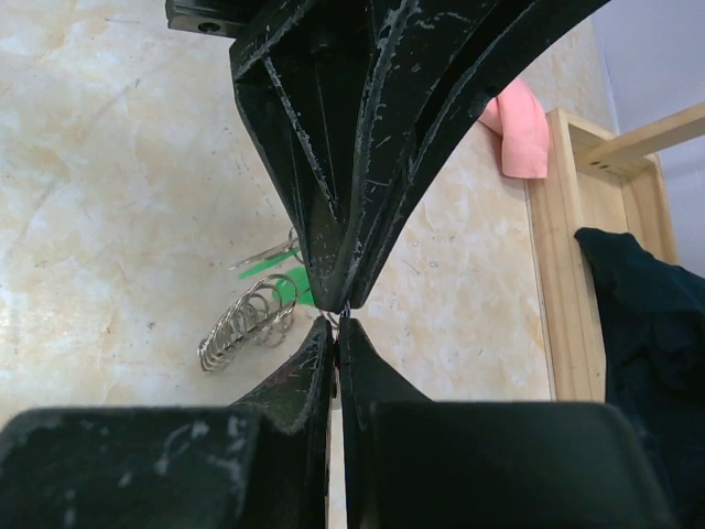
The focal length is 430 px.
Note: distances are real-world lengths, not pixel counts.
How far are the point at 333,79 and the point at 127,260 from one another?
0.183 metres

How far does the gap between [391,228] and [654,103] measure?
67.4cm

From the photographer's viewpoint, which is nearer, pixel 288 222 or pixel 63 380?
pixel 63 380

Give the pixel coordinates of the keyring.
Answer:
[243, 324]

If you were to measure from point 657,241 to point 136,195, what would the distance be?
0.609 metres

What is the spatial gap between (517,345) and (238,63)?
376 millimetres

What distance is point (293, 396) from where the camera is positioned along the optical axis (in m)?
0.081

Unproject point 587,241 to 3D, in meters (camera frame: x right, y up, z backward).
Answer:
(0.220, 0.025, -0.401)

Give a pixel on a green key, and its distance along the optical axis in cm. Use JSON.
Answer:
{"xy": [289, 289], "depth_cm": 29.5}

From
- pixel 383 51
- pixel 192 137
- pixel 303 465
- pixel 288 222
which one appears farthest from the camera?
pixel 288 222

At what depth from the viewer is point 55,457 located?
0.103 ft

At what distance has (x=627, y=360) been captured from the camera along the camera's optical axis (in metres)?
0.427

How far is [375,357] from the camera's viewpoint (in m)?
0.106

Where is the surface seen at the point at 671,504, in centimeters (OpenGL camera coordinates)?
(2.3, -1.7, -3.1)

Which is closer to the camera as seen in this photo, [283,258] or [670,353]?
[283,258]

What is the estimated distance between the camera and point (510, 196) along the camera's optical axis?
1.508 ft

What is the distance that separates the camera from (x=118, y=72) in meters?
0.261

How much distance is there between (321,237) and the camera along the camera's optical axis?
0.451ft

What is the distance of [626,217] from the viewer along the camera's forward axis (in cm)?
58.7
